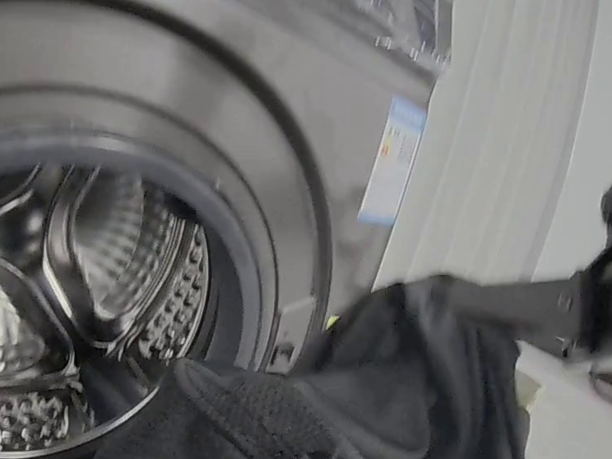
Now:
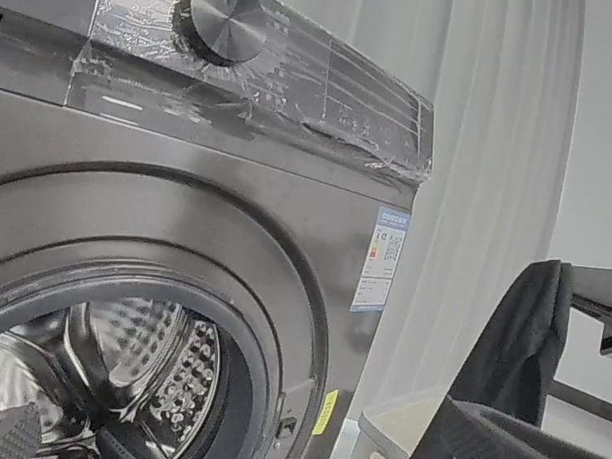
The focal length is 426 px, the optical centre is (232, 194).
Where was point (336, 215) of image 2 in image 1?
[342, 96]
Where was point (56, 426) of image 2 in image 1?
[38, 362]
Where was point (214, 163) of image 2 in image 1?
[197, 1]
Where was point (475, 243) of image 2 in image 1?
[485, 191]
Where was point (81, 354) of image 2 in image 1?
[63, 281]
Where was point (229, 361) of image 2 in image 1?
[218, 271]
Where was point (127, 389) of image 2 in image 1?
[114, 323]
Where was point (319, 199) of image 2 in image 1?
[324, 69]
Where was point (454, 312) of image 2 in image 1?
[461, 262]
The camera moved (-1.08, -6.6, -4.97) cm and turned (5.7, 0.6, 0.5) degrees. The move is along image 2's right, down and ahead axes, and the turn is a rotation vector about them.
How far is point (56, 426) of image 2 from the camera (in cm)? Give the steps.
Match in image 1: (38, 362)
Lens distortion: too large to triangulate
Estimated depth: about 57.9 cm
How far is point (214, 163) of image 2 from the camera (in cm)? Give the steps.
Match in image 1: (197, 1)
Lens distortion: too large to triangulate
Estimated depth: about 29.4 cm
